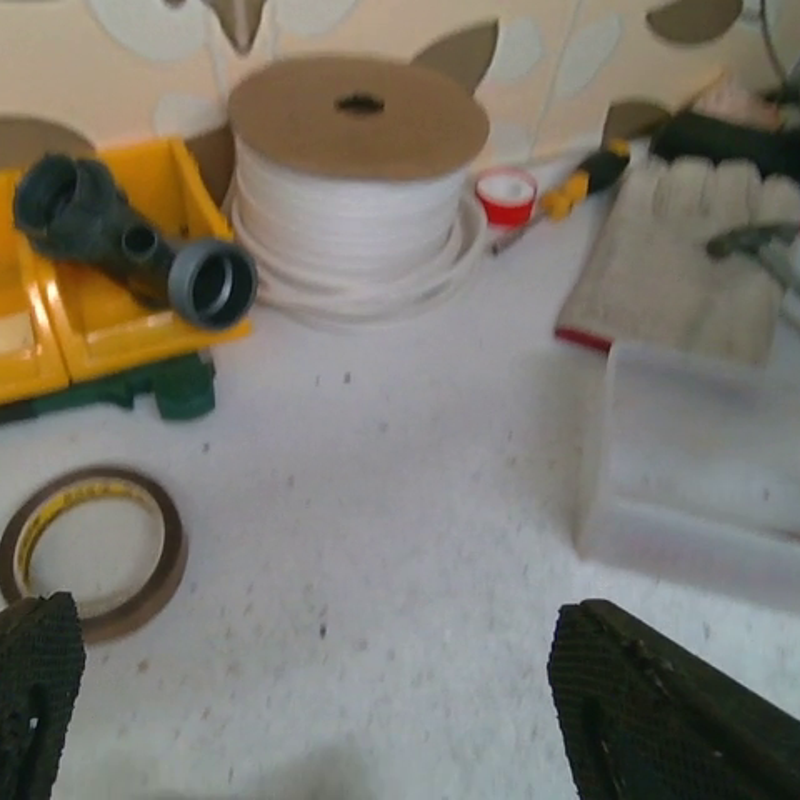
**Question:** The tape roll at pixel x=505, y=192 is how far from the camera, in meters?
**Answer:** about 0.529 m

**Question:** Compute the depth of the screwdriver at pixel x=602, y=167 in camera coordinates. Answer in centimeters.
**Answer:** about 54.9 cm

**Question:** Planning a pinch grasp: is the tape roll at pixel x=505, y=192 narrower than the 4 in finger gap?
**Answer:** yes

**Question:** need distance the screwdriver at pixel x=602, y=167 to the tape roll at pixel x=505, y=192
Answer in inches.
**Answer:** about 3.8 in

